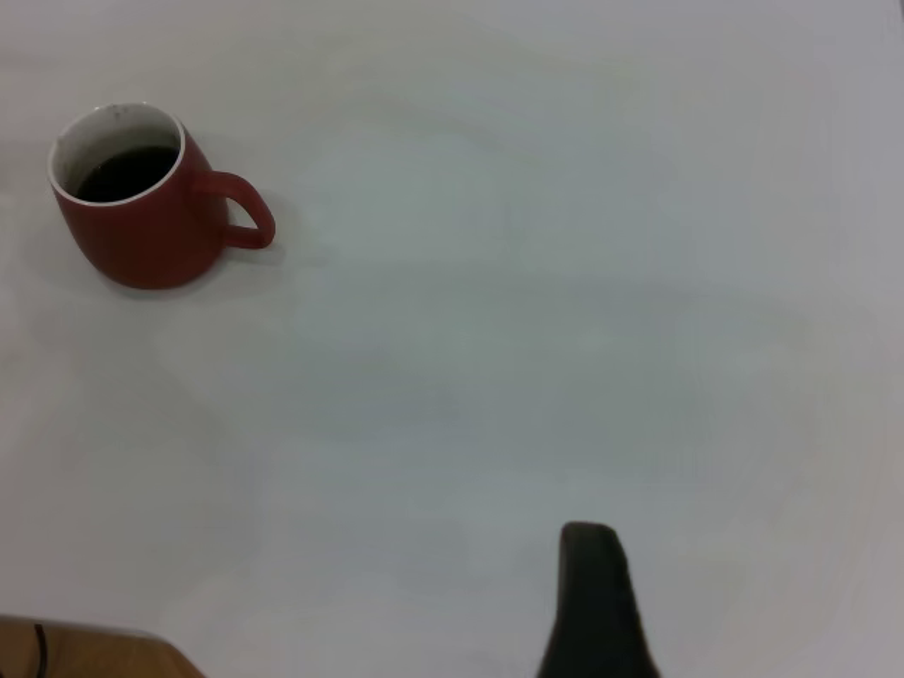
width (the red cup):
9.0cm.
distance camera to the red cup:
52.6cm.
